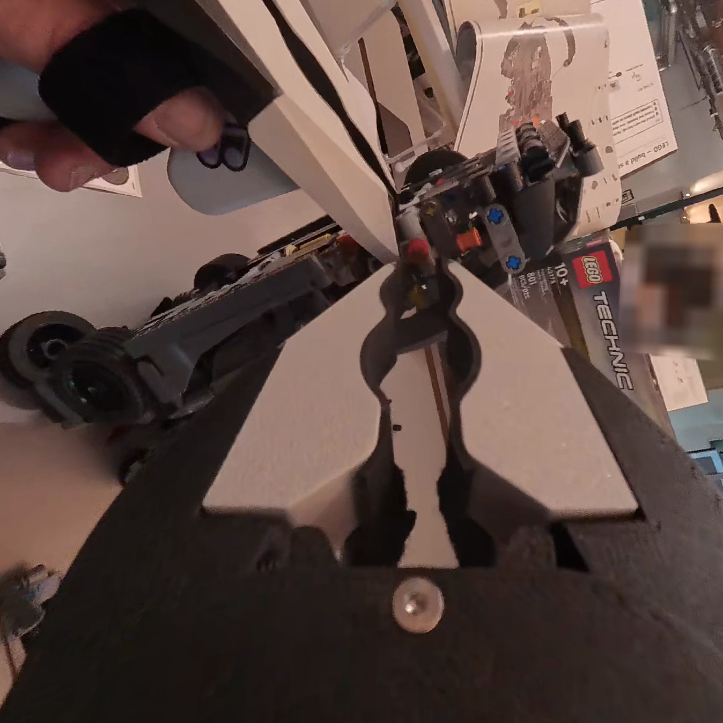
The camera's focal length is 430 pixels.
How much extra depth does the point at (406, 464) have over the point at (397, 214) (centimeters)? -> about 35.9 centimeters
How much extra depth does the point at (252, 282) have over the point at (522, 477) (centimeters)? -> about 8.9 centimeters
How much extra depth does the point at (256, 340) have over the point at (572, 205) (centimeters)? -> about 5.3 centimeters
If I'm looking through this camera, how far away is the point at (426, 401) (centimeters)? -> about 57.0 centimeters
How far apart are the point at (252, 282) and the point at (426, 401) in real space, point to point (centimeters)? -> about 43.9 centimeters
